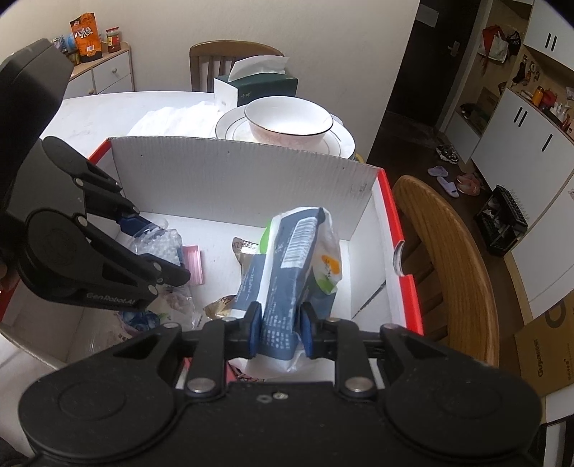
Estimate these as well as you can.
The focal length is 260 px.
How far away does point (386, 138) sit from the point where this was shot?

82.4 inches

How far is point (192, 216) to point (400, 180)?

13.4 inches

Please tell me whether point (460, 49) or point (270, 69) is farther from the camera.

point (460, 49)

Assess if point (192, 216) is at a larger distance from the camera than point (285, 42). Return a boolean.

false

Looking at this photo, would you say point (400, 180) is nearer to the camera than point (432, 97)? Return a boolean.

true

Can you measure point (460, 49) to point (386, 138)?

57.2 inches

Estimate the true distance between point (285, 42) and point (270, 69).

27.5 inches

